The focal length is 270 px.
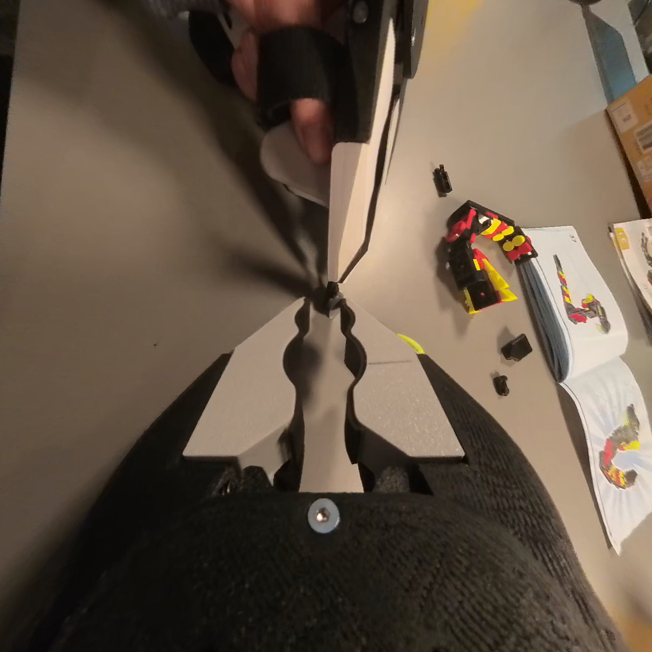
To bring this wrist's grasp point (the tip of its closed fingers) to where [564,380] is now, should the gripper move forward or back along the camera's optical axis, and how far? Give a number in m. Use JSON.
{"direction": "forward", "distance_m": 0.067}

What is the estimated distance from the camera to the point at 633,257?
31.0cm

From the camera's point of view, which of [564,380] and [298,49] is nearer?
[298,49]

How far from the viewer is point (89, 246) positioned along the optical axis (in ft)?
0.402

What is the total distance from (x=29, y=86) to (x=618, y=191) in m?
0.533

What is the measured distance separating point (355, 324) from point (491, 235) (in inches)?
6.99

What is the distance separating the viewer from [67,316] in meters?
0.115

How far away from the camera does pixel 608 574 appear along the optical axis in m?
0.207

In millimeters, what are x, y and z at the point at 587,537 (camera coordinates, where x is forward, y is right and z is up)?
(206, 197, -159)

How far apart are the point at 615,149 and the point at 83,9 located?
540 mm

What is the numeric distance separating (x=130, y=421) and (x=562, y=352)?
0.291m

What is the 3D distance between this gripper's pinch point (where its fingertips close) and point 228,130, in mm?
114

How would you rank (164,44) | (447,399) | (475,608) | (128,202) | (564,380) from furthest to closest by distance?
1. (564,380)
2. (164,44)
3. (128,202)
4. (447,399)
5. (475,608)

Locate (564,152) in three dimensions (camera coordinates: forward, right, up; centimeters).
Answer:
(30.0, 26.1, 19.0)

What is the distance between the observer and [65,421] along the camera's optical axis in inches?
4.28

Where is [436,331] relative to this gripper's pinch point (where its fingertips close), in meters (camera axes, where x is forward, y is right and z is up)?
(0.035, 0.077, -0.017)

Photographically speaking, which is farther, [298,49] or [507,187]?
[507,187]

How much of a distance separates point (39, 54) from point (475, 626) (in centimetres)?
24.8

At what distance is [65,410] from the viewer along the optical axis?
10.9 centimetres

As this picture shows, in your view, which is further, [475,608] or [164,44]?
[164,44]

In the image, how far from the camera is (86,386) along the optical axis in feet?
0.371

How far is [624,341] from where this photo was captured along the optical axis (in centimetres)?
25.5

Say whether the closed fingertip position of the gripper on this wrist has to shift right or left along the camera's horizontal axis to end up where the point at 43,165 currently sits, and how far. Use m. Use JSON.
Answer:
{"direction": "left", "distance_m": 0.125}

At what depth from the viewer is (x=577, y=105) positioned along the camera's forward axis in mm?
333

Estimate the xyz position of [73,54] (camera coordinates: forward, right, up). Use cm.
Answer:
(13.4, -12.4, 13.3)

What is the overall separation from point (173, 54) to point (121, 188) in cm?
9.0

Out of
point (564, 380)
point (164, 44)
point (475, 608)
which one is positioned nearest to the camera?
point (475, 608)
